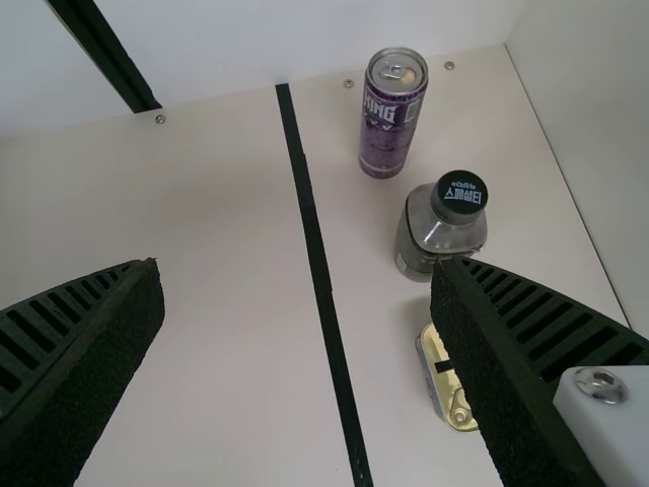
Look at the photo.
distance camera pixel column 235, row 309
441mm
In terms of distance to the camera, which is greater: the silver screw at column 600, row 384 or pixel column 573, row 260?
pixel column 573, row 260
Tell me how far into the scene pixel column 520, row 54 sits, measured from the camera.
517mm
